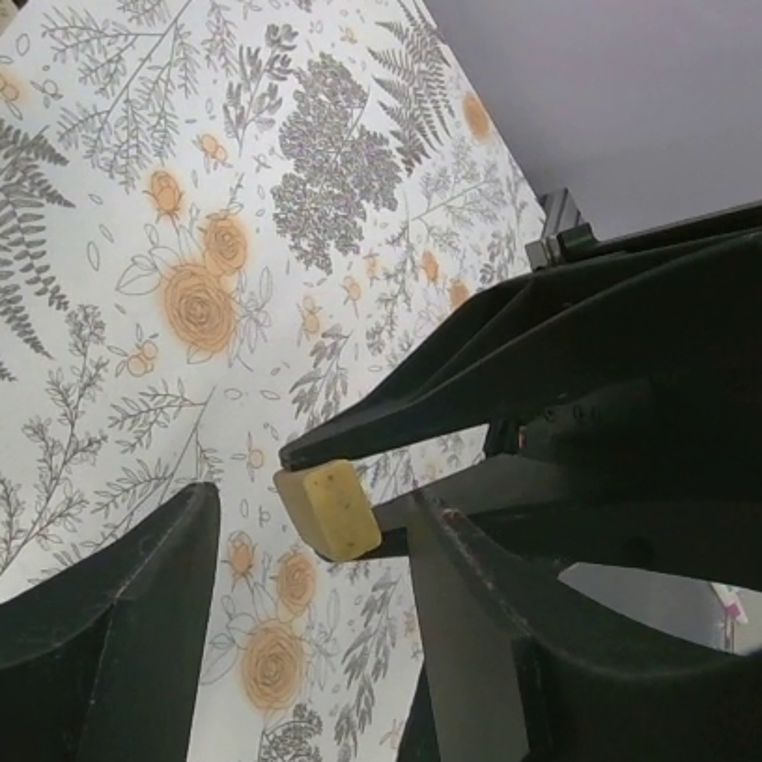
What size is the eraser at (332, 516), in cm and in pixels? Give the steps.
Real size ≈ 2.3 cm
Endpoints: (310, 468), (353, 560)
Apparent size = √((353 - 310)² + (560 - 468)²) = 102 px
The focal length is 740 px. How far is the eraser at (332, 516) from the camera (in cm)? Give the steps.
Depth = focal length × real size / apparent size = 740 × 2.3 / 102 = 16.7 cm
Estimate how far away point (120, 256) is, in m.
0.319
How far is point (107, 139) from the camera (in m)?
0.324
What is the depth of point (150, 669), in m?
0.092
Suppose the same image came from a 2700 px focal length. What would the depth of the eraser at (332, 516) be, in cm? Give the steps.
Depth = focal length × real size / apparent size = 2700 × 2.3 / 102 = 60.9 cm
